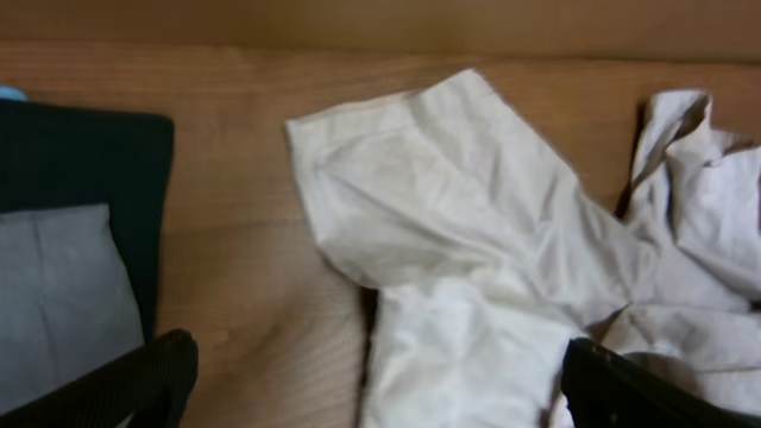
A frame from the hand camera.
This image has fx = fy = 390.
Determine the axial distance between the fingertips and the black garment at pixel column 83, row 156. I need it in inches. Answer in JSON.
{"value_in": 8.3}

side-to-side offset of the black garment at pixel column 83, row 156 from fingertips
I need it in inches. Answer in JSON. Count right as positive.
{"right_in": -9.0}

